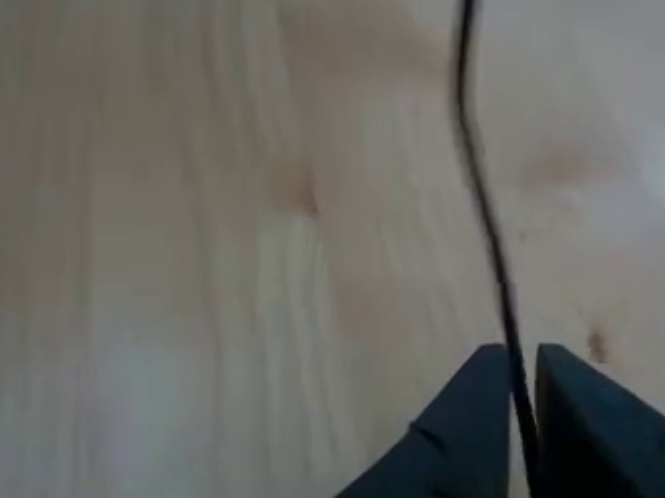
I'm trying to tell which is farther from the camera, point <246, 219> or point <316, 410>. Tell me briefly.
point <246, 219>
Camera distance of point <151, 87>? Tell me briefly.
Close to 6.2in.
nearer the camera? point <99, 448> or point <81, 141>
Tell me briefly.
Point <99, 448> is in front.
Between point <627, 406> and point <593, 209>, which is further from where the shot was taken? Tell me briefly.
Point <593, 209> is more distant.
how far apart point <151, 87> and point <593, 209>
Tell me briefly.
It comes to 4.2in.
